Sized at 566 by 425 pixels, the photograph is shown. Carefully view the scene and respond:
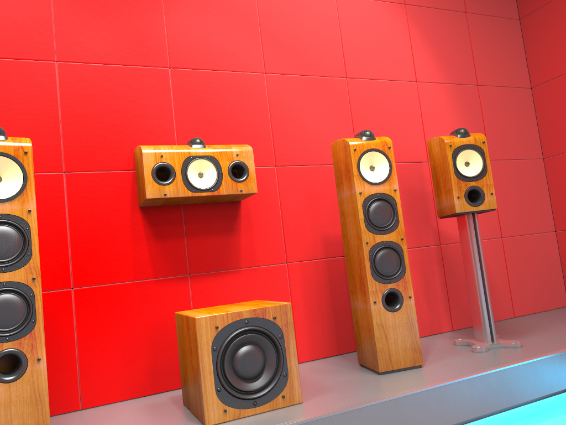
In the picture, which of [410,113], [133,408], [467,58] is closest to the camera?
[133,408]

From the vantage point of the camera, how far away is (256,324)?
1734 mm

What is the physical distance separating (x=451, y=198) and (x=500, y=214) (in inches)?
38.6

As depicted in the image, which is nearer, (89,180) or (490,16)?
(89,180)

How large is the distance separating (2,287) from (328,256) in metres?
1.54

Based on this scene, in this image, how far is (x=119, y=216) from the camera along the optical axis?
2188 millimetres

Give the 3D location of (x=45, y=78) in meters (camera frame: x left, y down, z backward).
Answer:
(1.04, -0.58, -2.14)

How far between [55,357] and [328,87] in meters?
1.90

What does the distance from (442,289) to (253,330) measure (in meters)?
1.53

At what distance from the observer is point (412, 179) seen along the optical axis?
9.43ft

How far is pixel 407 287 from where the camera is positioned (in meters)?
2.10

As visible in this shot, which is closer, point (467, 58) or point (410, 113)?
point (410, 113)

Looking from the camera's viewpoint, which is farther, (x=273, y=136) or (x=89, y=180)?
(x=273, y=136)

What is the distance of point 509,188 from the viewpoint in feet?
10.5

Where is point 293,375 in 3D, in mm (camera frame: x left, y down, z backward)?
(-39, 586, -1765)

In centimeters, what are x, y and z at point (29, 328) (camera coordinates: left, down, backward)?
(79, 36, -152)

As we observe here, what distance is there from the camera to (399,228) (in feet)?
6.98

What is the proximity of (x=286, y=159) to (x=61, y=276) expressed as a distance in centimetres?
120

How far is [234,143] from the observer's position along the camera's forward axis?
2455 millimetres

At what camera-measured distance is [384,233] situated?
6.92ft

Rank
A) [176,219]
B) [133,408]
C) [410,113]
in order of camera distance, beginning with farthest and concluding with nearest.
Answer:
[410,113]
[176,219]
[133,408]

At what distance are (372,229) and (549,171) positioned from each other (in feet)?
6.24

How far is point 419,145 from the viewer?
2931mm
